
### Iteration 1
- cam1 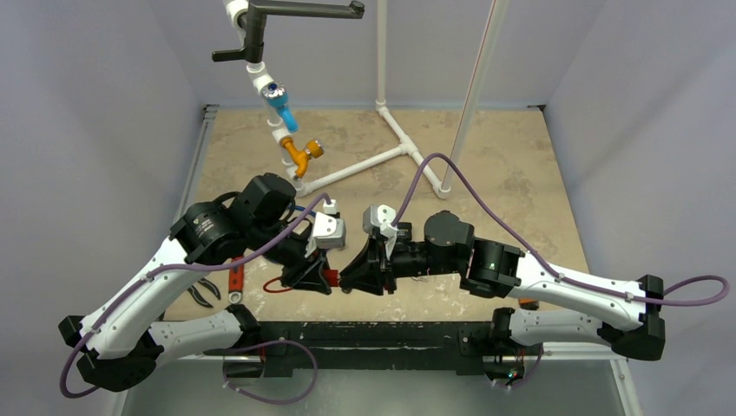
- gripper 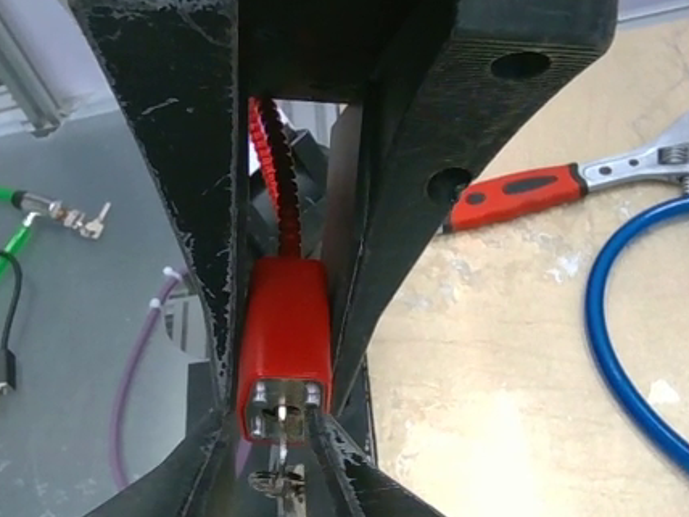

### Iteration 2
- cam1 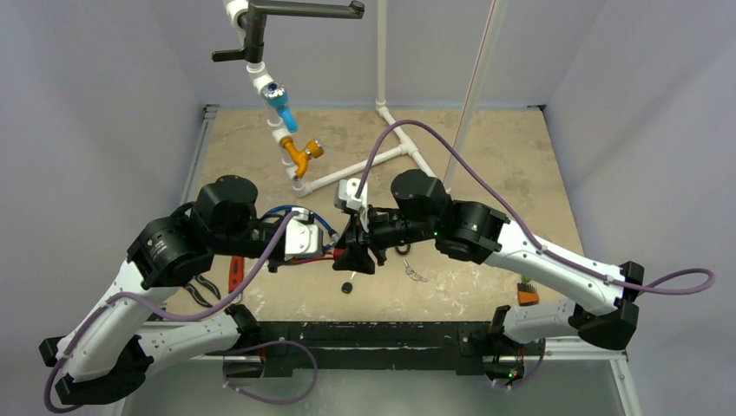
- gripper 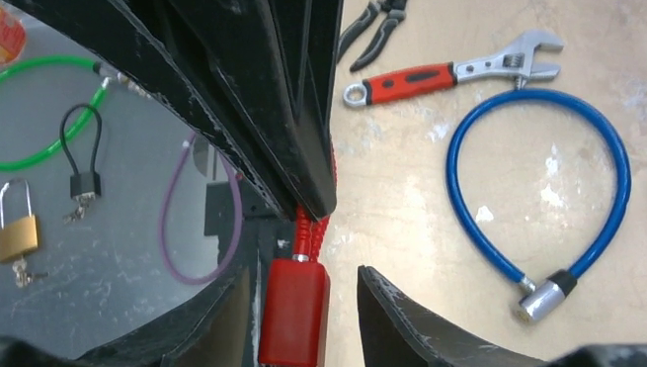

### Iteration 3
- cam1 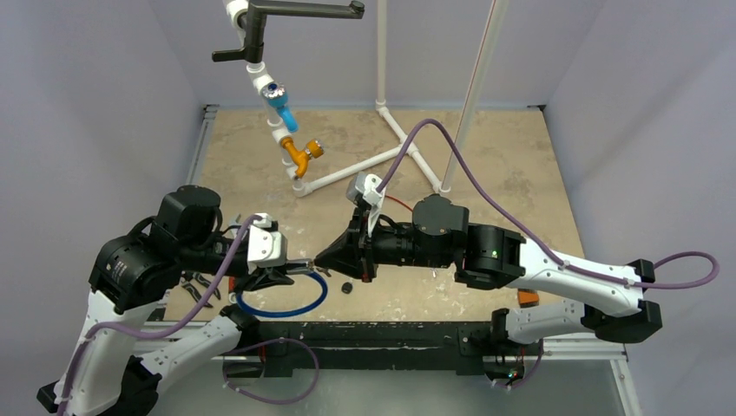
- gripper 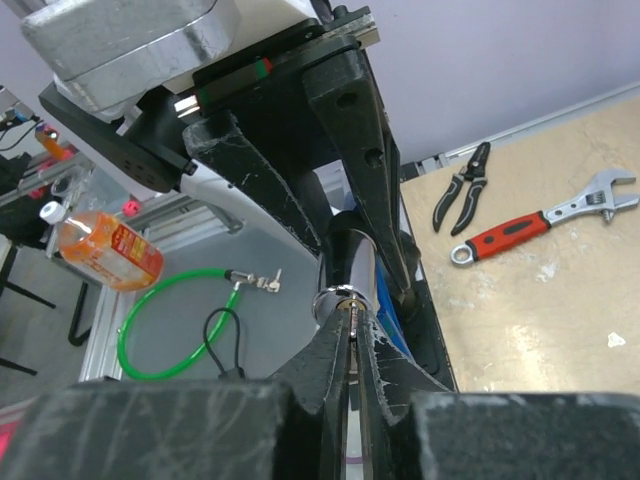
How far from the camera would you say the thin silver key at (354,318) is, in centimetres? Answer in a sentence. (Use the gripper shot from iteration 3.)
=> Along the camera's viewing axis, the thin silver key at (354,318) is 12.9cm out.
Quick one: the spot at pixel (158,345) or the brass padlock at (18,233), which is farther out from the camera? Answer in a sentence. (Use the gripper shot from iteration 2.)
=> Between the brass padlock at (18,233) and the spot at pixel (158,345), the one lying at greater depth is the brass padlock at (18,233).
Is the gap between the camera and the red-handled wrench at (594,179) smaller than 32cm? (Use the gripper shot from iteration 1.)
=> No
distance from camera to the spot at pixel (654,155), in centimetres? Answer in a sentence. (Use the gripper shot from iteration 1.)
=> The distance between the lens and the spot at pixel (654,155) is 54.1cm.
